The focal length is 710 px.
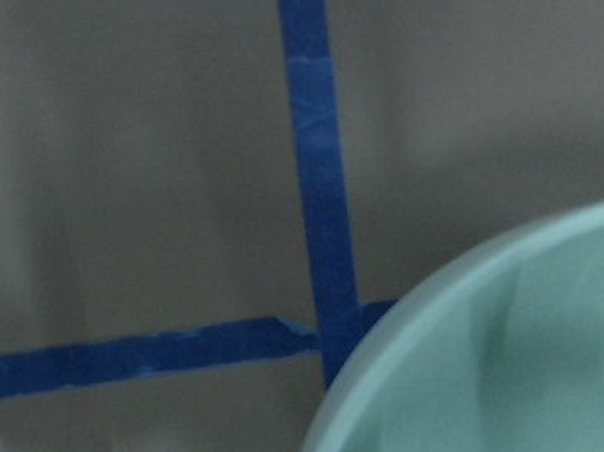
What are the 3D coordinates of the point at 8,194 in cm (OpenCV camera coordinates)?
(-6.2, -0.7, 14.6)

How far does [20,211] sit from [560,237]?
0.368 ft

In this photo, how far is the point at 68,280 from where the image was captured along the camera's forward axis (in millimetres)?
149

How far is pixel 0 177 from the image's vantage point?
146 millimetres

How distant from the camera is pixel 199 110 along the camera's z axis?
151 mm

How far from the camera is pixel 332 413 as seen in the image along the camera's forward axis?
143 millimetres

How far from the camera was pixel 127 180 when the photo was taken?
0.150 metres

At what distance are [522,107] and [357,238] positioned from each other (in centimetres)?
4.7

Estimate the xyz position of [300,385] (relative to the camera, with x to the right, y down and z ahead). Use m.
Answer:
(0.000, 0.036, 0.159)

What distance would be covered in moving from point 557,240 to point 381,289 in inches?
1.50

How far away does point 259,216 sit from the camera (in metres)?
0.155

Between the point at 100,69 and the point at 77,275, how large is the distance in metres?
0.044

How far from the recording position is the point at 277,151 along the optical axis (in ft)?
0.505

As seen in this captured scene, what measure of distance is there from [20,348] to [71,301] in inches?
0.59

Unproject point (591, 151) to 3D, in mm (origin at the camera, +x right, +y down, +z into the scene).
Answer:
(65, -17, 165)

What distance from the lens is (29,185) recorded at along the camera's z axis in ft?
0.481

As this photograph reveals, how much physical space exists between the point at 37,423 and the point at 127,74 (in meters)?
0.078

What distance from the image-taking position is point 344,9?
0.505ft
